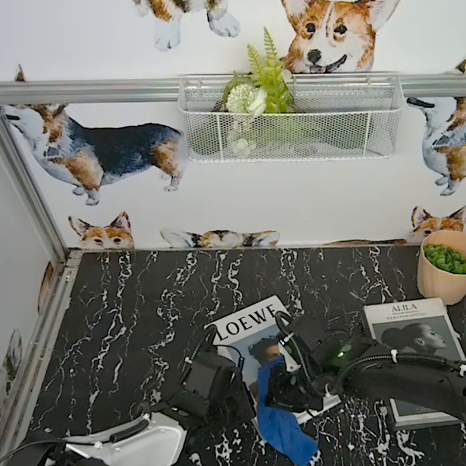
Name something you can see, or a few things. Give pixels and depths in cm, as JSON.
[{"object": "peach plant pot", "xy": [450, 263], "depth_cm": 105.7}, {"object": "green succulent plant", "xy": [448, 258], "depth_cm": 106.2}, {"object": "green fern with white flowers", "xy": [265, 90], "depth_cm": 83.2}, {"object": "white wire basket", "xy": [333, 114], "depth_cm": 85.5}]
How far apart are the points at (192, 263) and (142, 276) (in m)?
0.123
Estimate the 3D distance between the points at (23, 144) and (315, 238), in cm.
68.9
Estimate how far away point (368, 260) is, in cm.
122.3
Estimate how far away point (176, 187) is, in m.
1.143
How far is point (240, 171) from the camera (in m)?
1.122
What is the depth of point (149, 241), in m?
1.274
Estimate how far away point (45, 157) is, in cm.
106.7
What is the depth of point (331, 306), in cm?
112.7
